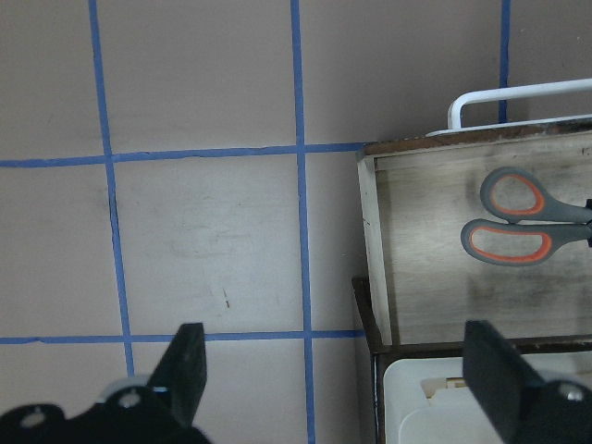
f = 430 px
depth separation point column 462, row 145 to point column 260, row 21 (cm):
16.1
depth separation point column 388, row 351 to point column 51, row 279 (cm):
22.3
point column 345, row 276 depth value (cm):
54.1
